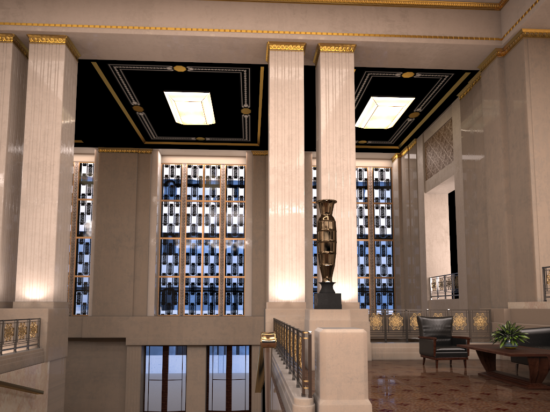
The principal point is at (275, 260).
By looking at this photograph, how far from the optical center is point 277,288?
9.14 metres

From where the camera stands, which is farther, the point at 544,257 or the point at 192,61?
the point at 192,61

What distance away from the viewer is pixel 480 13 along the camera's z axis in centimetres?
975

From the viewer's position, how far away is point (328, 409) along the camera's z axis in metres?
3.75

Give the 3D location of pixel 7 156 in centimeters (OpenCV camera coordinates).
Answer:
(-519, -202, 918)

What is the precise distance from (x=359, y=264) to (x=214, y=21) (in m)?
9.76

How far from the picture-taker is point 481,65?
10464 mm

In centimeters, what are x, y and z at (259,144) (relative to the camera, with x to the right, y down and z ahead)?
(-51, -390, 1585)

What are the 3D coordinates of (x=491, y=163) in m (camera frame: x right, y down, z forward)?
(4.60, -2.06, 10.05)

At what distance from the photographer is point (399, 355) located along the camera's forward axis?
8993mm

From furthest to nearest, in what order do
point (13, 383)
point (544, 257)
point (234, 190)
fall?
1. point (234, 190)
2. point (544, 257)
3. point (13, 383)

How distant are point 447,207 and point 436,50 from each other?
565 cm

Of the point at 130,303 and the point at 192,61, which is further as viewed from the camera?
the point at 130,303

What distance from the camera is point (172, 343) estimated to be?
49.7 feet

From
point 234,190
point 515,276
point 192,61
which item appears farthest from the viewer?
point 234,190

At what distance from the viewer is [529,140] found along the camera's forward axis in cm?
896

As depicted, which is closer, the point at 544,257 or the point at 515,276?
the point at 544,257

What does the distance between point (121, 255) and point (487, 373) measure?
12214 millimetres

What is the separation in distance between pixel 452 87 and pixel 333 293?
7.26 metres

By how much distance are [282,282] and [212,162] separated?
888 centimetres

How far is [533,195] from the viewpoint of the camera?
29.1ft

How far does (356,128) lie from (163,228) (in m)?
7.33

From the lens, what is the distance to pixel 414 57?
10.2 meters
